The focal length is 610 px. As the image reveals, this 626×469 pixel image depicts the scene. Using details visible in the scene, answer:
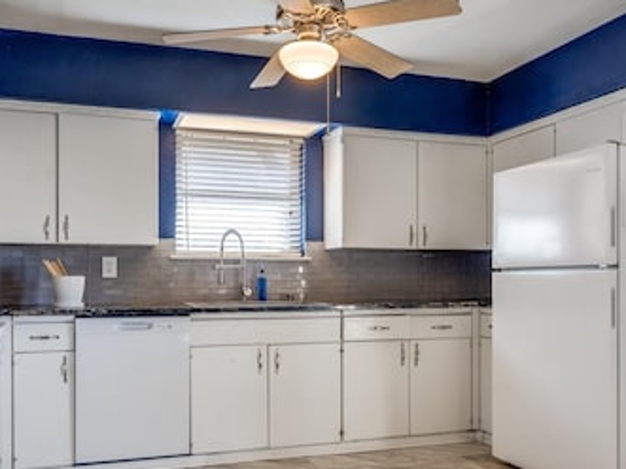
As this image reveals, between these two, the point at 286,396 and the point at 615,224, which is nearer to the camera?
the point at 615,224

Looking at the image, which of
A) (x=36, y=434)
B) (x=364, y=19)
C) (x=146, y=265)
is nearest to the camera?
(x=364, y=19)

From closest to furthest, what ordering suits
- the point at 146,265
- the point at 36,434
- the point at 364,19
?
1. the point at 364,19
2. the point at 36,434
3. the point at 146,265

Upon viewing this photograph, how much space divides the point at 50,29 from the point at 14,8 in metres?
0.29

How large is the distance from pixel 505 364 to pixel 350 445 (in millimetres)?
1069

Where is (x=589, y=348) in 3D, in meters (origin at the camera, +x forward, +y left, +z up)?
(3.04, -1.33, -0.56)

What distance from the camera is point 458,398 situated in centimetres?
407

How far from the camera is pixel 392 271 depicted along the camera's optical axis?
4.57 metres

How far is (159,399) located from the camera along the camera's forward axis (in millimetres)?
3344

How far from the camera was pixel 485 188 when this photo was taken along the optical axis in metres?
4.54

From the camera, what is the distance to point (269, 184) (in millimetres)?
4354

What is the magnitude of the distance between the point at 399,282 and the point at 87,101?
2.51 meters

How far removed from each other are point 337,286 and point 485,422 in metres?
1.35

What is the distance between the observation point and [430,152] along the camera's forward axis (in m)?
4.39

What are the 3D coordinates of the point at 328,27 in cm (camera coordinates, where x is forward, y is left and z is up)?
(275, -6, 91)

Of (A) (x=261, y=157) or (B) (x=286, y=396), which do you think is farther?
(A) (x=261, y=157)

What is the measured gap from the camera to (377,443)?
3859 mm

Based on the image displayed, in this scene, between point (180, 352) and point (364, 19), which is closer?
point (364, 19)

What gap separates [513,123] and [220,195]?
2.14 metres

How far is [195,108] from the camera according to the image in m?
3.86

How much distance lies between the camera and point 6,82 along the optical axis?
11.4ft

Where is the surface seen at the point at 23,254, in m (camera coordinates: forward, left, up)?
(3.62, 1.78, -0.12)

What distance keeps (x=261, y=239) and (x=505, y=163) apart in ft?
5.90
